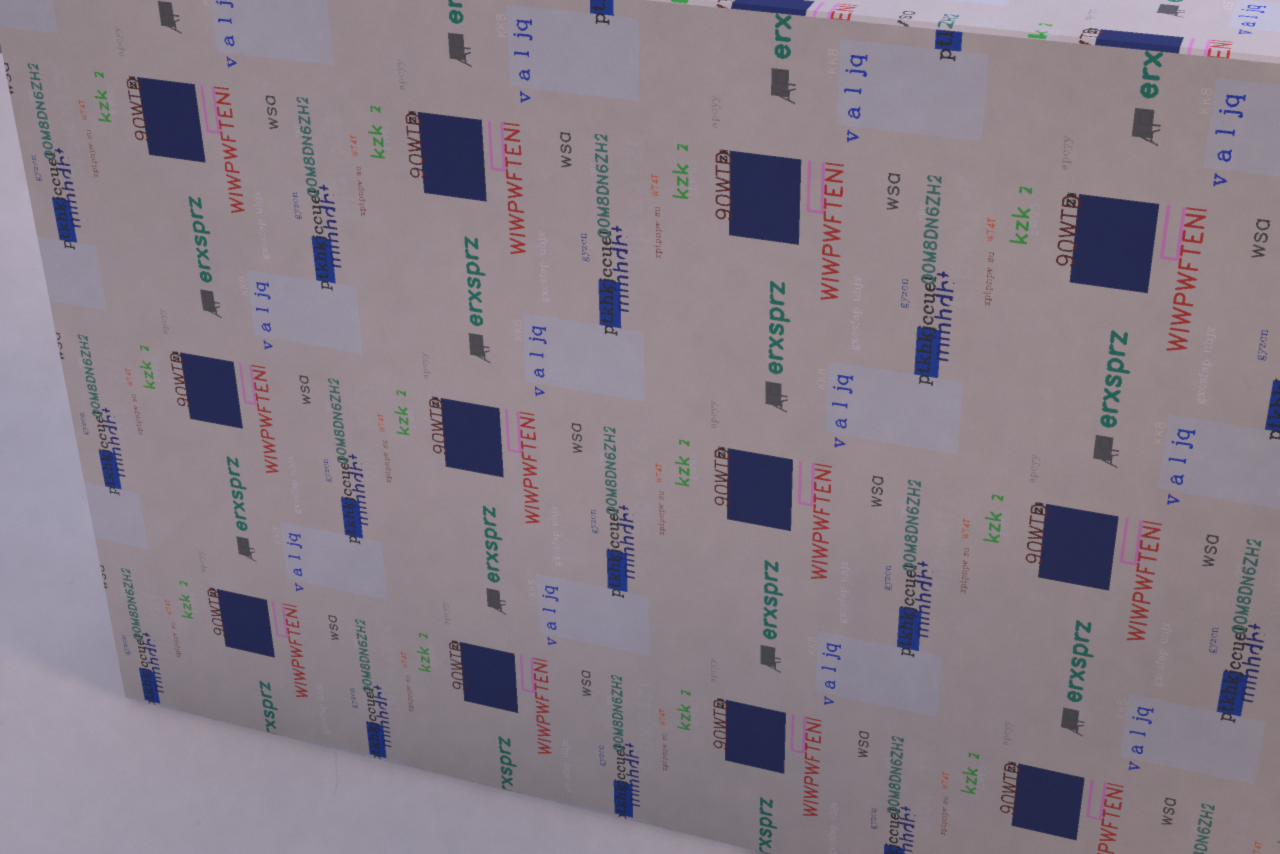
camera-to-point x=696, y=1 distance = 320 millimeters
camera-to-point x=969, y=597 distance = 357 millimeters
camera-to-point x=319, y=107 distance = 356 millimeters
